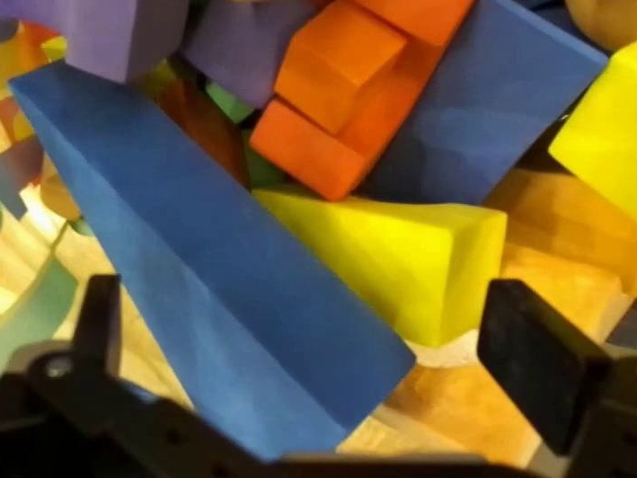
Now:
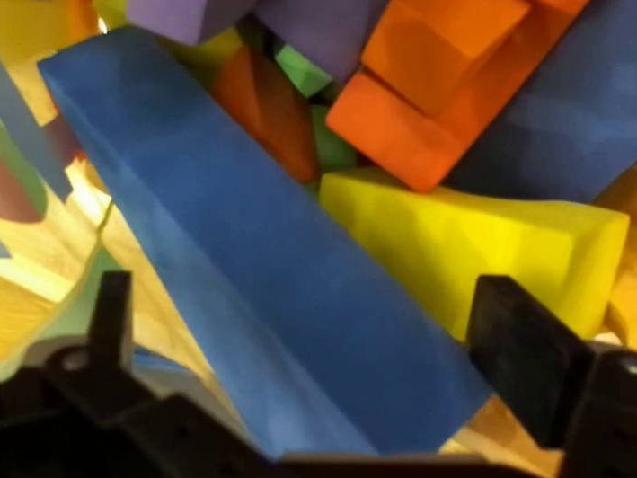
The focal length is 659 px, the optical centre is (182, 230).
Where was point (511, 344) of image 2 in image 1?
on the gripper
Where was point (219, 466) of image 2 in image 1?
on the gripper
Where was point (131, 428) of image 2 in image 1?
on the gripper
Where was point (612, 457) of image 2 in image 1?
on the gripper
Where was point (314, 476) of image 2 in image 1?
on the gripper
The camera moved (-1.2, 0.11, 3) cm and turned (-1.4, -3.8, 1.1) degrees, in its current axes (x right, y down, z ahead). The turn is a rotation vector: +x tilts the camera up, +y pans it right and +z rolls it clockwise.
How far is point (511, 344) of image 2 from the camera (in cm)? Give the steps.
Same point in image 1: it moves with the camera, so can't triangulate
Estimated depth ≈ 14.3 cm
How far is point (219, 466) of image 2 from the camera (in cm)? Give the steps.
Same point in image 1: it moves with the camera, so can't triangulate
Estimated depth ≈ 8.4 cm
